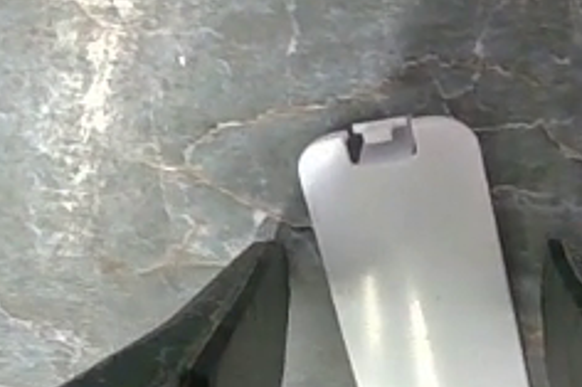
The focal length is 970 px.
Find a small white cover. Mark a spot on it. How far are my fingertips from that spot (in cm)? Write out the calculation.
Where the fingertips would meet: at (410, 262), depth ≈ 14.9 cm
Small white cover: at (420, 329), depth ≈ 14.9 cm
Ahead = object depth - fingertip depth = 14.9 - 14.9 = 0.0 cm
Right of the fingertips ≈ 0.2 cm
Down from the fingertips ≈ 1.0 cm
Total distance = √(ahead² + right² + down²) = √(0.0² + 0.2² + 1.0²) = 1.0 cm
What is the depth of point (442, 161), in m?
0.144
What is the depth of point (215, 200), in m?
0.152
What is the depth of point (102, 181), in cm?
15.2
